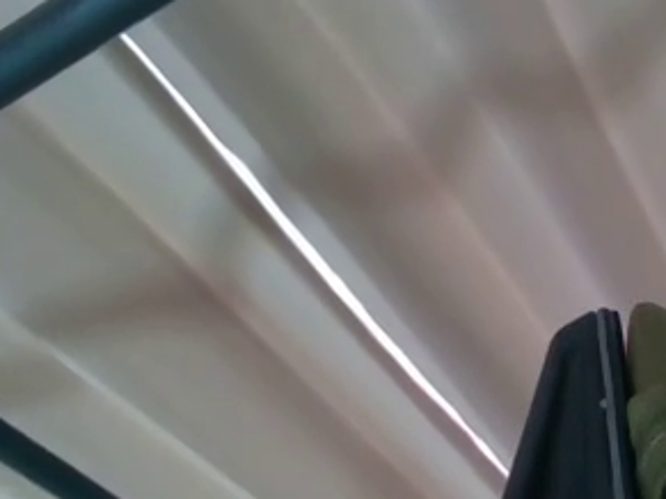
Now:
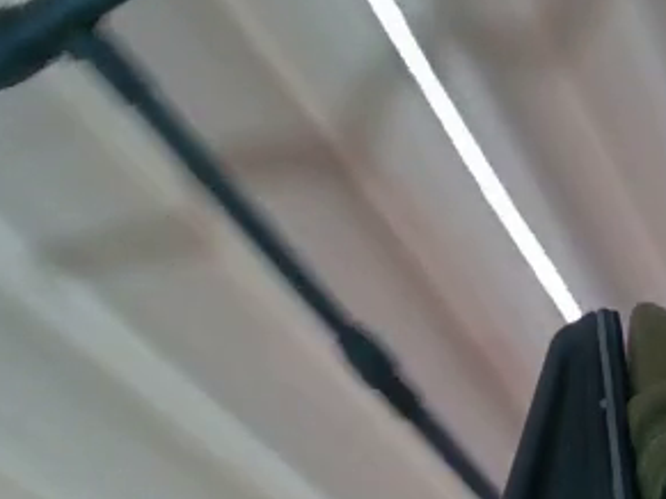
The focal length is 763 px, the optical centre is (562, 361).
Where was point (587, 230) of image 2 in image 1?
[490, 355]
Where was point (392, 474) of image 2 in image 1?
out of view
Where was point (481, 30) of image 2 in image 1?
[348, 165]
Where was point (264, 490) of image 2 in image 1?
out of view
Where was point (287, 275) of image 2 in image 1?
out of view
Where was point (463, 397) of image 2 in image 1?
out of view
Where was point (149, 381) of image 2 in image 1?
out of view
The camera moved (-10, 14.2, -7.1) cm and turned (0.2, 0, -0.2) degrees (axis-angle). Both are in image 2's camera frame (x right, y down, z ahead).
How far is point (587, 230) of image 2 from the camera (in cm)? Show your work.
Match in image 1: (490, 355)
Lens distortion: small
Without the rotation = (490, 355) rotated by (-0.2, 0, 0.2) degrees = (490, 357)
Parallax in y = 357 − 230 = 127 px
Pixels from centre = 357 − 361 = -4 px
Depth = (focal length × move down − pixels from centre × move ahead) ÷ parallax = (763 × 14.2 − (-4) × (-7.1)) ÷ 127 = (10834.6 − 28.4) ÷ 127 = 10806.2 ÷ 127 = 85.1 cm
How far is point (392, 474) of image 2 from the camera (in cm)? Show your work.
Match in image 1: out of view, so can't triangulate
Depth by eye ≈ 105.1 cm
